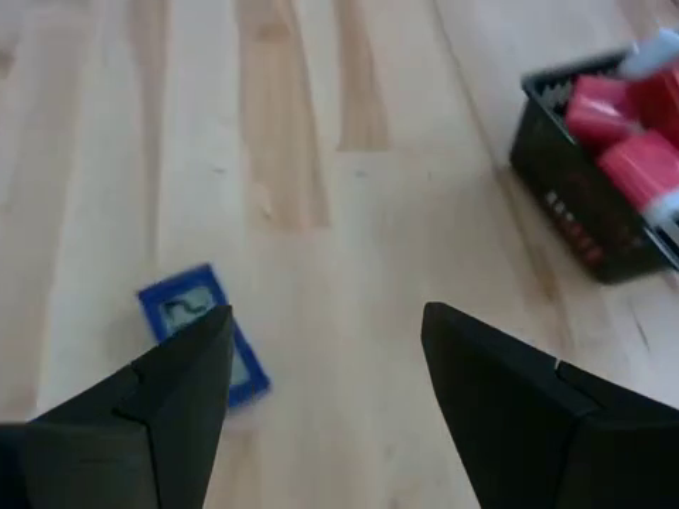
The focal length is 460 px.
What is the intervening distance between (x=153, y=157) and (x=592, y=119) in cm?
21.7

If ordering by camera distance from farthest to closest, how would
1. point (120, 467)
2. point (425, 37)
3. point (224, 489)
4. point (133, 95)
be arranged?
point (425, 37) > point (133, 95) > point (224, 489) > point (120, 467)

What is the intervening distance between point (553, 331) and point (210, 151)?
0.20 metres

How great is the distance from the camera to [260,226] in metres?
0.23

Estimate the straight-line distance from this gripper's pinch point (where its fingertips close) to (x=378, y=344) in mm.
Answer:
108

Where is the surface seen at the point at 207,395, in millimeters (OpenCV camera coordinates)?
(-24, 26, 82)

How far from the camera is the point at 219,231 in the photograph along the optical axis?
0.23 metres

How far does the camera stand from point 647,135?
0.20 meters

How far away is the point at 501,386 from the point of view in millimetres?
77

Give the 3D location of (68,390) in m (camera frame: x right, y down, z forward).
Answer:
(-0.113, 0.057, 0.182)

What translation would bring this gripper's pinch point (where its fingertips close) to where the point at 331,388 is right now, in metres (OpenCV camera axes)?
(-0.004, 0.040, 0.091)

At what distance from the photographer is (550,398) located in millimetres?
67

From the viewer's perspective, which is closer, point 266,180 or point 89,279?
point 89,279

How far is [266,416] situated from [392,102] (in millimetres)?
197

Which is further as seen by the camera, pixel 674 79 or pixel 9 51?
pixel 9 51

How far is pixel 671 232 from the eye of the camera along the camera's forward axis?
201mm

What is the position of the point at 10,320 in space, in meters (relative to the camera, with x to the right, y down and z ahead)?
(-0.146, 0.029, 0.190)

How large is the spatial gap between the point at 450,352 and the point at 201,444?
5.1cm

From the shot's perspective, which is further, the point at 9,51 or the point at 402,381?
the point at 9,51

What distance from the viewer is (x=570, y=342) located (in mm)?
229

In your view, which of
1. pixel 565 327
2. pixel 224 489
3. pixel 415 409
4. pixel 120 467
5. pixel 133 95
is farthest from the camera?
pixel 133 95

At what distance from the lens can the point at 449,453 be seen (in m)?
0.20

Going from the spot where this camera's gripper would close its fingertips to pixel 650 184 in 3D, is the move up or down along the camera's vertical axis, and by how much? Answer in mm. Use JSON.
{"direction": "up", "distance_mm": 47}

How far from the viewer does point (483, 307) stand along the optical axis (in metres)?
0.23

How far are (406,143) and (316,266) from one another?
9.8 centimetres

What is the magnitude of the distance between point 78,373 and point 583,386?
18.9cm

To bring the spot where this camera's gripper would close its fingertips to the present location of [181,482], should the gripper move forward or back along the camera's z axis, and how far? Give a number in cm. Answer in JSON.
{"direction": "back", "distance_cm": 3.9}
